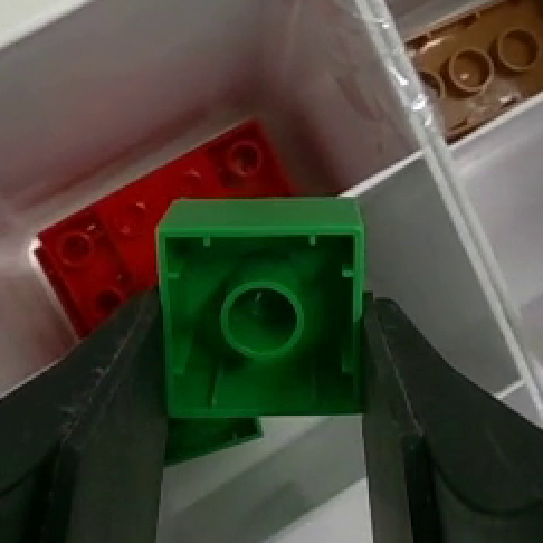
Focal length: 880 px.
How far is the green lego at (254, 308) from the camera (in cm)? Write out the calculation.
Physical size ≈ 3.2 cm
Endpoints: (164, 308), (360, 308)
Size in the image = 360 - 164 = 196 px
Distance = focal length × physical size / size in the image = 880 × 3.2 / 196 = 14.4 cm
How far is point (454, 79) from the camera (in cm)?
25.5
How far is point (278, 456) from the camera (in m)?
0.245
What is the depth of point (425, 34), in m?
0.259
